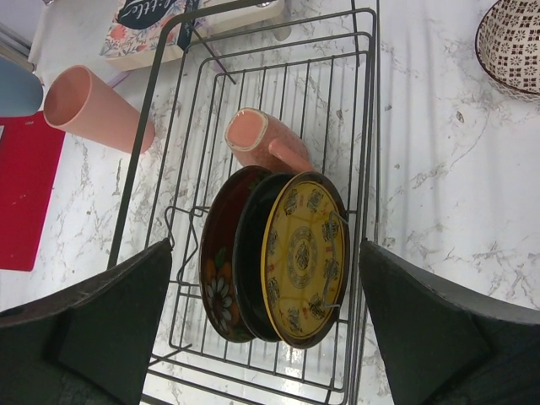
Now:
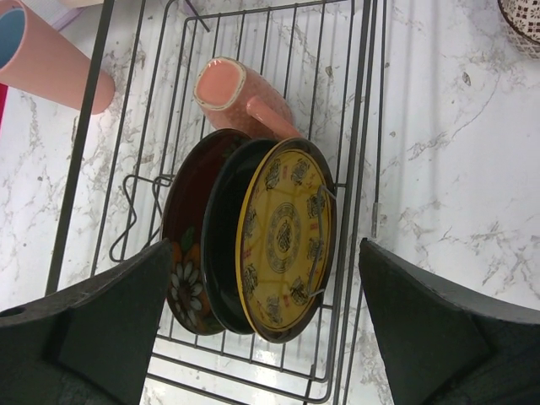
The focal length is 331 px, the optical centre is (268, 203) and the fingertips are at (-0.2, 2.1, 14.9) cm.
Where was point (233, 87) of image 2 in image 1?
[257, 132]
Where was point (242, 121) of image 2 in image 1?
[265, 159]
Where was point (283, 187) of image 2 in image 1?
[301, 214]
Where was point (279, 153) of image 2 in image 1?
[296, 184]
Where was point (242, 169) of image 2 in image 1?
[265, 198]
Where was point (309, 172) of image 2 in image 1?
[323, 201]
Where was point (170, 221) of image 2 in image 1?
[207, 242]
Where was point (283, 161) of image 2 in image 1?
[299, 191]
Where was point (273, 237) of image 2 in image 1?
[293, 256]
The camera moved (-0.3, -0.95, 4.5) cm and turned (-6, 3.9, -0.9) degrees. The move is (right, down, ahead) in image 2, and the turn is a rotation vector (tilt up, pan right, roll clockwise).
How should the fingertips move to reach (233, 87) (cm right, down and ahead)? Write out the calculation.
Same point in image 1: (257, 132)
Lens distortion: small
With the camera's turn undone = (257, 132) rotated by (6, -3.9, 0.9) degrees = (235, 94)
Shift in y = 94 - 87 = 7 px, too small to triangulate
Depth ≈ 25.2 cm
Right of the camera = (x - centre x) × depth / focal length = (233 - 268) × 25.2 / 331 = -2.7 cm
Down from the camera = (y - centre y) × depth / focal length = (87 - 203) × 25.2 / 331 = -8.8 cm
From the fingertips = (right, down, depth) - fingertips = (-2.7, -8.8, 25.2) - (-0.2, 2.1, 14.9) = (-2.5, -10.9, 10.3) cm
Between the fingers? no
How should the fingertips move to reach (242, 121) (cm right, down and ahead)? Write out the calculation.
Same point in image 1: (265, 159)
Lens distortion: small
With the camera's turn undone = (265, 159) rotated by (6, -3.9, 0.9) degrees = (243, 123)
Shift in y = 123 - 121 = 2 px, too small to triangulate
Depth ≈ 26.4 cm
Right of the camera = (x - centre x) × depth / focal length = (242 - 268) × 26.4 / 331 = -2.1 cm
Down from the camera = (y - centre y) × depth / focal length = (121 - 203) × 26.4 / 331 = -6.5 cm
From the fingertips = (right, down, depth) - fingertips = (-2.1, -6.5, 26.4) - (-0.2, 2.1, 14.9) = (-1.9, -8.6, 11.5) cm
Between the fingers? no
